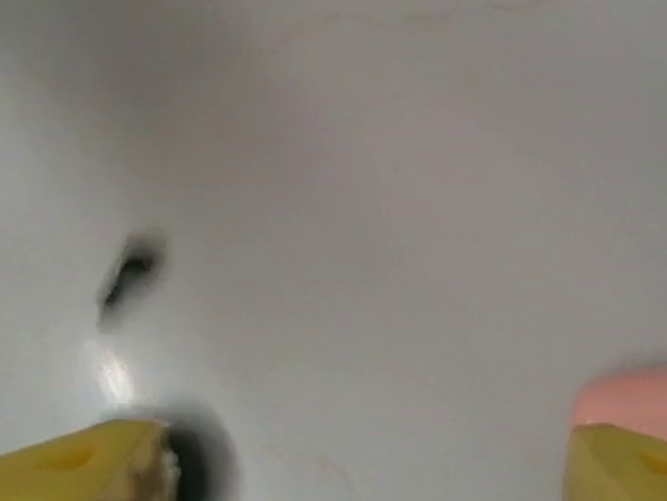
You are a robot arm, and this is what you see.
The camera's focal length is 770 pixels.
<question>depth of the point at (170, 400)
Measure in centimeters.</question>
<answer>~29.1 centimeters</answer>
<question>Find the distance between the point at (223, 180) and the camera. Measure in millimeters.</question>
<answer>~304 millimeters</answer>
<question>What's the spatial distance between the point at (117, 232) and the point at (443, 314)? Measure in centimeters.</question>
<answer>~14.2 centimeters</answer>
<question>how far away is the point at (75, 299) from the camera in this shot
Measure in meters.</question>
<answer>~0.319 meters</answer>
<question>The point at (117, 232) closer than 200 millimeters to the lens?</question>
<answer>nope</answer>
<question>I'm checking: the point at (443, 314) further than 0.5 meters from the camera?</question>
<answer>nope</answer>
